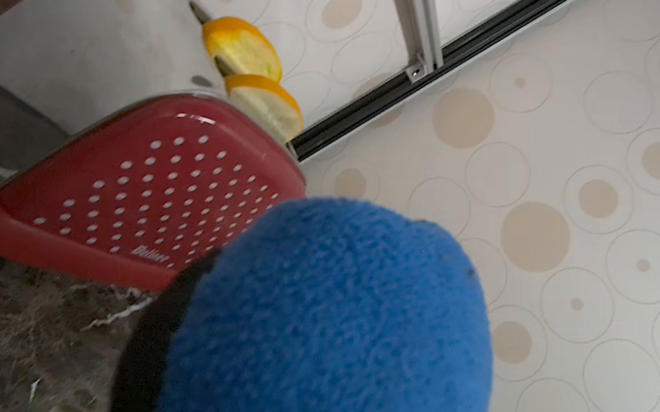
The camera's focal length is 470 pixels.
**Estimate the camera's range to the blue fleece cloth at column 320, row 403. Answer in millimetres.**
58

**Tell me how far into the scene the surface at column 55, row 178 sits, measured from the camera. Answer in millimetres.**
338

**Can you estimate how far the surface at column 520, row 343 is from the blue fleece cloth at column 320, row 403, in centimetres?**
70.9

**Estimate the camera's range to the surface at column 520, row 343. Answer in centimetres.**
68.1

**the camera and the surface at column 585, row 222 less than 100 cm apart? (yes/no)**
Yes

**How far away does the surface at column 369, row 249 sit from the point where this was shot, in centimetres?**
6.8

